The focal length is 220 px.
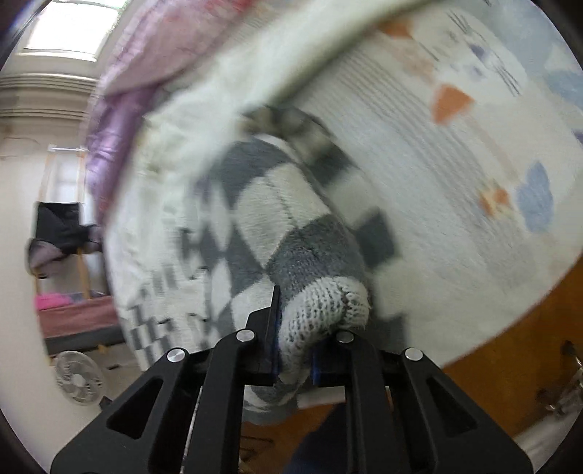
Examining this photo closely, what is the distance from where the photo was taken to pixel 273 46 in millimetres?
258

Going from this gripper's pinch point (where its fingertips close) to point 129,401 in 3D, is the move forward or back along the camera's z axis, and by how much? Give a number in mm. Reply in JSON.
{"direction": "back", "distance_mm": 88}

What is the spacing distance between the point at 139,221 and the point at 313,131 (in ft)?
1.77

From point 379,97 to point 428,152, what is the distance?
0.08m

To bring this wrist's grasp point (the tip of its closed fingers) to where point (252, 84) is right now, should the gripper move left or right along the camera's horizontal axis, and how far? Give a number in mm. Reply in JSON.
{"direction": "left", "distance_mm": 59}

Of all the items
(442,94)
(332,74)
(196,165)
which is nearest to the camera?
(442,94)

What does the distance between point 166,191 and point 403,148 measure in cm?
45.2

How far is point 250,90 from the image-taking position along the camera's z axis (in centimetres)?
28.6

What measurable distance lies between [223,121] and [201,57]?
276 mm

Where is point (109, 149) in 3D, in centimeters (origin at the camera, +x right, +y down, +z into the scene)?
(-71.9, -35.6, 62.5)

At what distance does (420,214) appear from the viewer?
183 mm

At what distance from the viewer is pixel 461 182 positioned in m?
0.16

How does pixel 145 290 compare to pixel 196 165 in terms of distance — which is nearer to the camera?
pixel 196 165

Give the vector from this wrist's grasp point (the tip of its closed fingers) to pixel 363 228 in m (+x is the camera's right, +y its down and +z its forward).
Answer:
(0.071, -0.047, 0.087)

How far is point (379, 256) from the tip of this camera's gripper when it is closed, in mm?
119

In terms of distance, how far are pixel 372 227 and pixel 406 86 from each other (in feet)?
0.51

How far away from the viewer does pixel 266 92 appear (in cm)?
25.6

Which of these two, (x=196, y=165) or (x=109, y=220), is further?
(x=109, y=220)

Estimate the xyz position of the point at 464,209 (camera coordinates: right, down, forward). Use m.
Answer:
(0.157, -0.027, 0.158)

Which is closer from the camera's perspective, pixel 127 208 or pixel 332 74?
pixel 332 74

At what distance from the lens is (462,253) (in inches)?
6.37

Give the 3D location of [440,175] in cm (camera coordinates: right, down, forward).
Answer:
(13.7, -5.9, 16.8)

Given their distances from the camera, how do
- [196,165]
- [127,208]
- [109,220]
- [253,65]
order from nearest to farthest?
1. [253,65]
2. [196,165]
3. [127,208]
4. [109,220]

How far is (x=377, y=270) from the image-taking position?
21.0 centimetres

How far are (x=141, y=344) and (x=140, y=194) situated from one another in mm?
486

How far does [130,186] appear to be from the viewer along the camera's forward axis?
2.014 ft

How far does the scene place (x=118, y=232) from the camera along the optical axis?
70.0 cm
